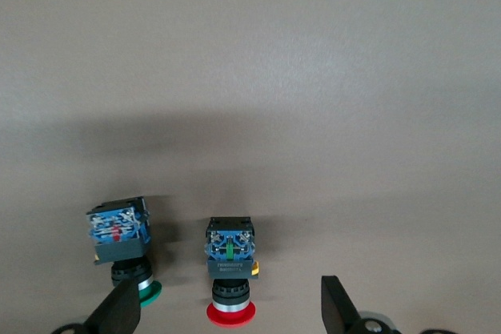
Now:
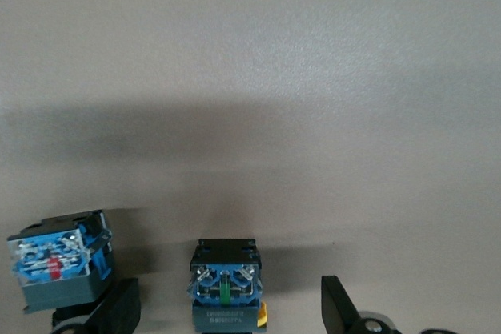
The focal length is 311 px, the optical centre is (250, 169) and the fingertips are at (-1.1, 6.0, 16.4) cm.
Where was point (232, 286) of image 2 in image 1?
[235, 246]
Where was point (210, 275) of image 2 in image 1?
[219, 239]
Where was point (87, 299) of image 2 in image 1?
[137, 255]
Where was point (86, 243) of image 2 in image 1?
[136, 217]
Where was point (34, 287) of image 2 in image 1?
[102, 246]
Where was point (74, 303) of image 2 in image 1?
[128, 258]
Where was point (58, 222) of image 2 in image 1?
[115, 204]
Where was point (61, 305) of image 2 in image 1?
[119, 259]
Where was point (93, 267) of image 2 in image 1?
[140, 234]
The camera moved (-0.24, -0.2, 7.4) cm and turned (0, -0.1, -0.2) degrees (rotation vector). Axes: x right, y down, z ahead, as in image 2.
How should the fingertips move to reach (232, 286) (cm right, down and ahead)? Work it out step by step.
In image 1: (235, 246)
Lens distortion: small
Without the rotation = (235, 246) rotated by (0, 0.1, 0.2) degrees = (235, 246)
Shift in y = 246 - 286 = -40 px
Pixels from centre = 246 - 169 = 77 px
Depth = (focal length * move down - pixels from centre * move ahead) / shift = (311 * (-0.2) - 77 * 7.4) / (-40) = (-62.2 - 569.8) / (-40) = -632 / (-40) = 15.8 cm
Right of the camera = (x - centre x) * depth / focal length = (232 - 250) * 15.8 / 311 = -0.9 cm
Down from the camera = (y - centre y) * depth / focal length = (286 - 169) * 15.8 / 311 = 5.9 cm
From the fingertips = (right, down, depth) - fingertips = (-0.9, 5.9, 15.8) - (-1.1, 6.0, 16.4) = (0.2, -0.1, -0.6) cm
Would closing now pinch that exact spot? yes
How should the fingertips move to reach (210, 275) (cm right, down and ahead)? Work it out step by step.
In image 1: (219, 239)
Lens distortion: small
Without the rotation = (219, 239) rotated by (0, 0.1, 0.2) degrees = (219, 239)
Shift in y = 239 - 275 = -36 px
Pixels from centre = 239 - 169 = 70 px
Depth = (focal length * move down - pixels from centre * move ahead) / shift = (311 * (-0.2) - 70 * 7.4) / (-36) = (-62.2 - 518) / (-36) = -580.2 / (-36) = 16.1 cm
Right of the camera = (x - centre x) * depth / focal length = (210 - 250) * 16.1 / 311 = -2.1 cm
Down from the camera = (y - centre y) * depth / focal length = (275 - 169) * 16.1 / 311 = 5.5 cm
From the fingertips = (right, down, depth) - fingertips = (-2.1, 5.5, 16.1) - (-1.1, 6.0, 16.4) = (-1.0, -0.5, -0.3) cm
Would closing now pinch that exact spot? yes
